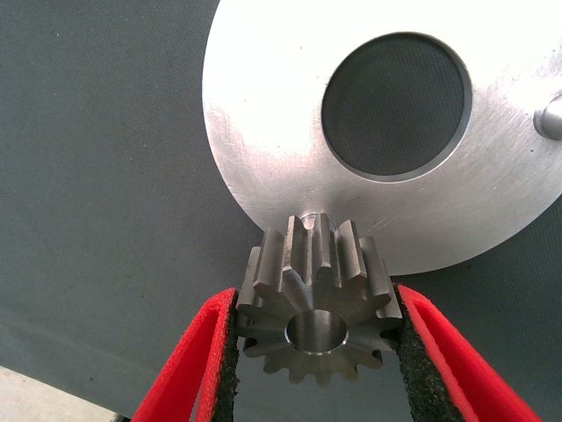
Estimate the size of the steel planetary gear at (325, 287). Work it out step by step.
Actual size ≈ 4.5 cm
Endpoints: (301, 380), (342, 223)
Size in pixels = sqrt((342 - 301)^2 + (380 - 223)^2) = 162 px
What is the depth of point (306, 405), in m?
0.201
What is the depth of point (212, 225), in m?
0.151
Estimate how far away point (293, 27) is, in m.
0.105
